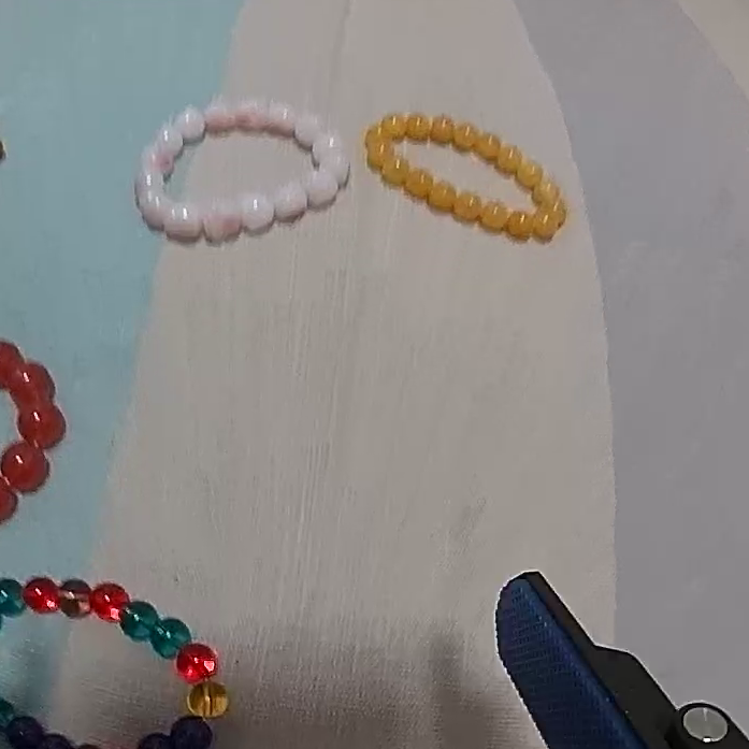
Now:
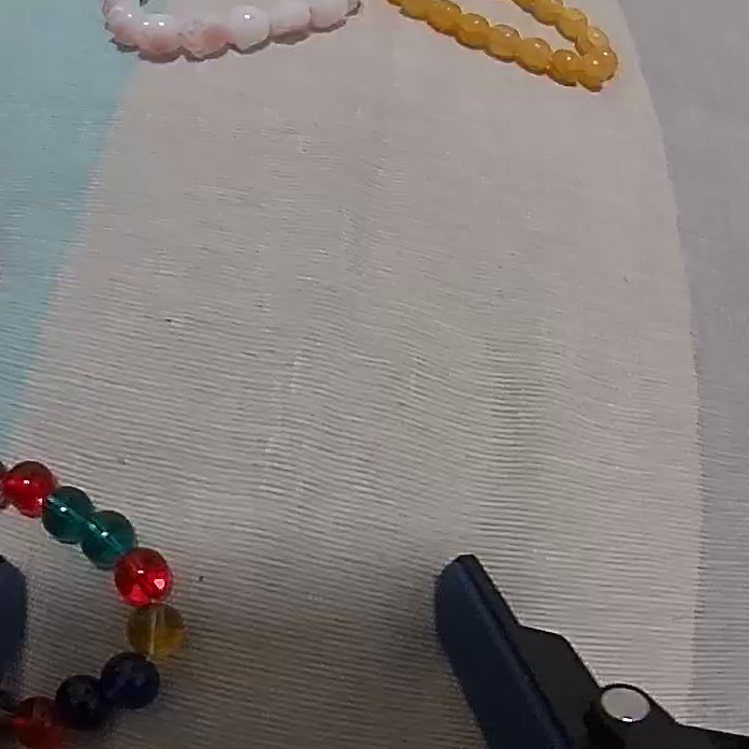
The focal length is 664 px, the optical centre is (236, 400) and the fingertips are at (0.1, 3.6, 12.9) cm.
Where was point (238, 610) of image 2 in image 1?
[263, 683]
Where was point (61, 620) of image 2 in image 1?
[133, 694]
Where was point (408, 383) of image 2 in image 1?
[383, 515]
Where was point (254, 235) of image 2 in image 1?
[265, 401]
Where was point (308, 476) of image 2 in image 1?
[311, 587]
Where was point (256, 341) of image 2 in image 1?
[269, 485]
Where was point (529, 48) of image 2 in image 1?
[489, 213]
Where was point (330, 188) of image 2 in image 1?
[324, 357]
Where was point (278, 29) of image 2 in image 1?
[281, 212]
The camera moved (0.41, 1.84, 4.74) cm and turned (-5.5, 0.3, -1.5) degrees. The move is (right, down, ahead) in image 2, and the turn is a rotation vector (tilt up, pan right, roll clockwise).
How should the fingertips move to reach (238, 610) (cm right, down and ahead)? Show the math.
In image 1: (263, 683)
Lens distortion: too large to triangulate
Depth ≈ 11.3 cm
Right of the camera = (x − centre x) × depth ÷ focal length = (238 − 236) × 11.3 ÷ 664 = 0.0 cm
Down from the camera = (y − centre y) × depth ÷ focal length = (610 − 400) × 11.3 ÷ 664 = 3.6 cm
Offset = (right, down, depth) − fingertips = (0.0, 3.6, 11.3) − (0.1, 3.6, 12.9) = (-0.1, 0.0, -1.6) cm
Between the fingers? yes
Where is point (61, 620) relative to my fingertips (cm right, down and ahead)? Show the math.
In image 1: (133, 694)
Lens distortion: large, but it mostly cancels out here
Without the rotation = (133, 694) rotated by (5.5, -0.3, 1.5) degrees = (127, 618)
Disparity in x = 127 − 61 = 66 px
Pixels from centre = 127 − 236 = -109 px
Depth = (focal length × move right − pixels from centre × move ahead) ÷ disparity = (664 × 0.41 − (-109) × 4.74) ÷ 66 = (272.24 − (-516.66)) ÷ 66 = 788.9 ÷ 66 = 12.0 cm
Right of the camera ≈ -3.4 cm
Down from the camera ≈ 4.3 cm
Offset = (right, down, depth) − fingertips = (-3.4, 4.3, 12.0) − (0.1, 3.6, 12.9) = (-3.5, 0.7, -0.9) cm
Between the fingers? maybe
